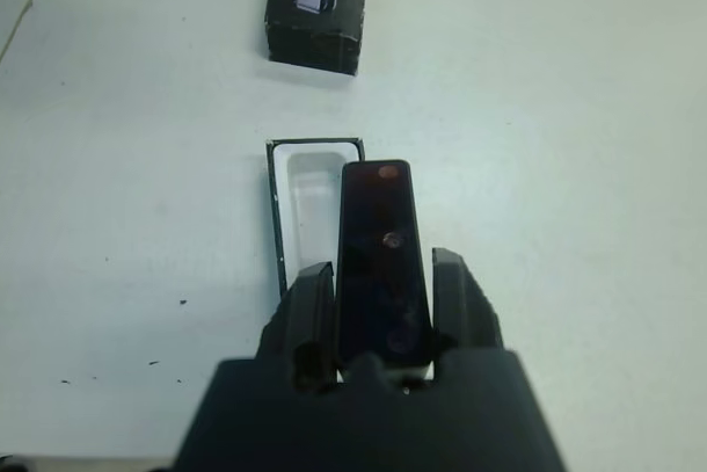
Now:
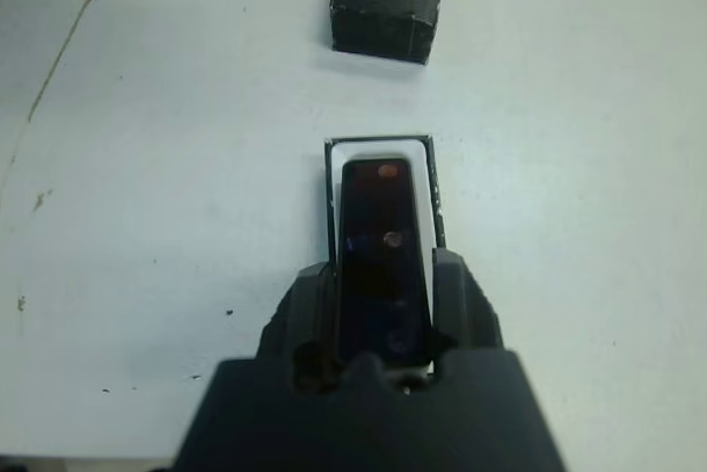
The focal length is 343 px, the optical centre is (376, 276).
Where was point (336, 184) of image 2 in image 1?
[281, 183]
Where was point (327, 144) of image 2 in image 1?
[269, 145]
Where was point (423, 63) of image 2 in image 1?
[352, 74]
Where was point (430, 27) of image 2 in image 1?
[356, 42]
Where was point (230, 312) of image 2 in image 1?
[181, 304]
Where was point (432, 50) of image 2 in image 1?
[360, 63]
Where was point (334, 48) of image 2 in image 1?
[270, 58]
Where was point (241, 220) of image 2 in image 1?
[188, 218]
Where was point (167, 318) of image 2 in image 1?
[119, 312]
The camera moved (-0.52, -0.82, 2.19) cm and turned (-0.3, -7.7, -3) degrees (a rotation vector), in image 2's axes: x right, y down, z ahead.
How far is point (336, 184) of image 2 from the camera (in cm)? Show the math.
Same point in image 1: (281, 183)
Lens distortion: small
With the camera's turn undone = (281, 183) rotated by (0.3, 7.7, 3) degrees = (334, 180)
Parallax in y = 180 − 184 = -4 px, too small to triangulate
Estimated depth ≈ 14.9 cm
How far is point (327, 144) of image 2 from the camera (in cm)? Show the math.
Same point in image 1: (269, 145)
Lens distortion: small
With the camera's turn undone = (269, 145) rotated by (0.3, 7.7, 3) degrees = (324, 143)
Parallax in x = 324 − 327 = -3 px, too small to triangulate
Estimated depth ≈ 15.3 cm
